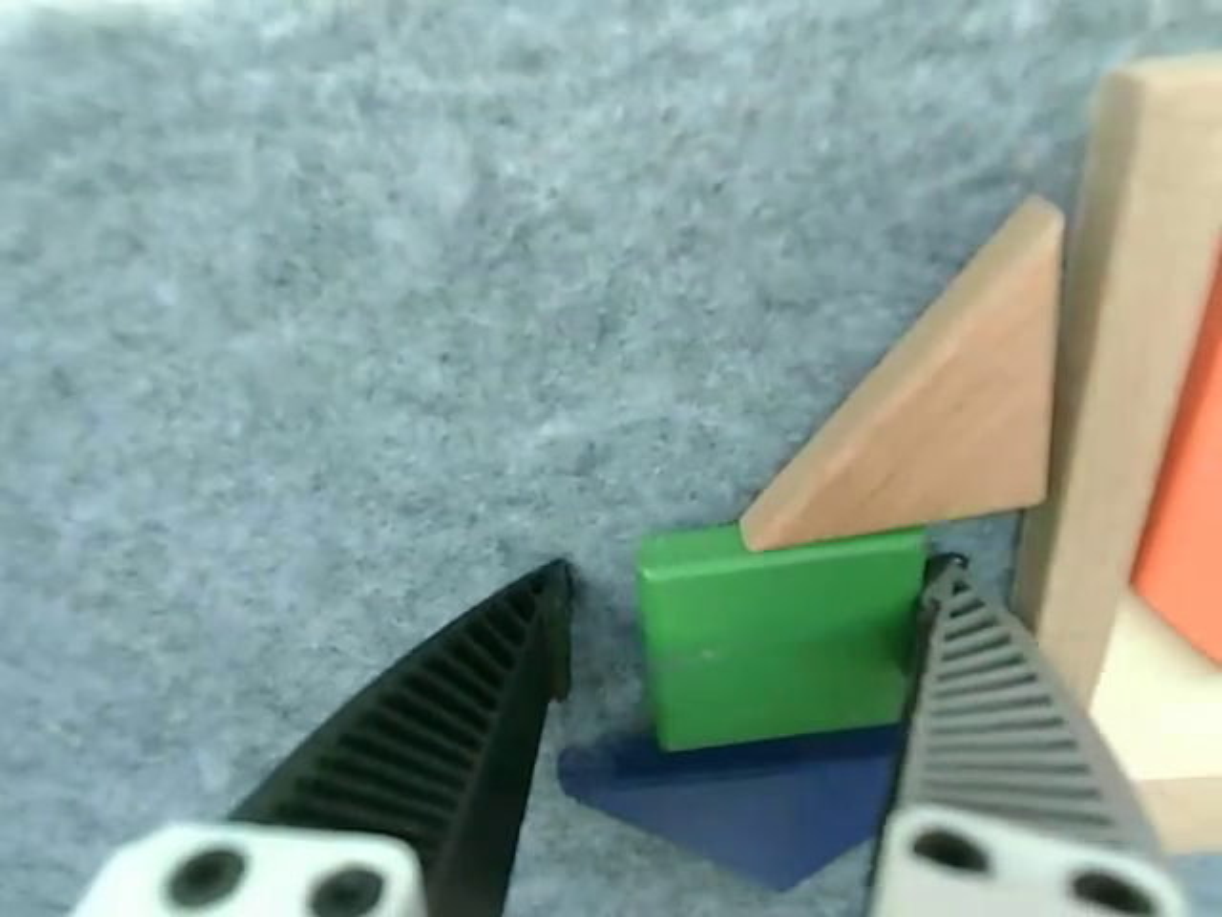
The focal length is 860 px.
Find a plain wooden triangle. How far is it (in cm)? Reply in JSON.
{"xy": [938, 432], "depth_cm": 9.1}
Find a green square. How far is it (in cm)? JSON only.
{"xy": [779, 633], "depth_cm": 10.6}
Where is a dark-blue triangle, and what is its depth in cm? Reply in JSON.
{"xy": [776, 803], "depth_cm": 12.5}
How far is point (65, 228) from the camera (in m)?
0.086
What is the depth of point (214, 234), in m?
0.086
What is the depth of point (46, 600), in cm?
11.1
